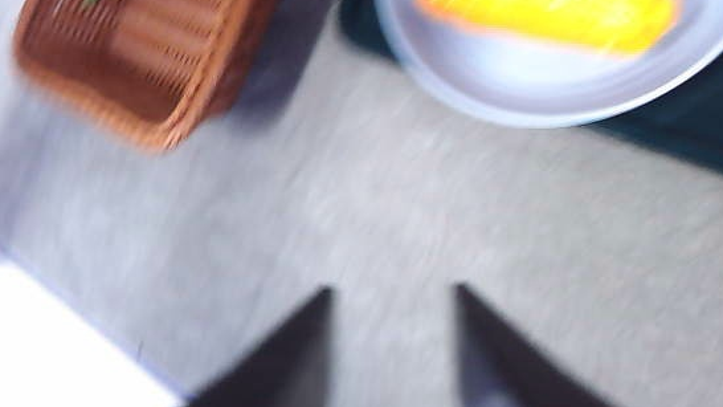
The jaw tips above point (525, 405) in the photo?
yes
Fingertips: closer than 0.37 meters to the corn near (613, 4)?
yes
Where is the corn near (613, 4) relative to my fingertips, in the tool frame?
0.097 meters right, 0.040 meters up, 0.164 meters forward
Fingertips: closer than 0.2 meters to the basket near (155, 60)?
no
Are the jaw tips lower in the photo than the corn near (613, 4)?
yes
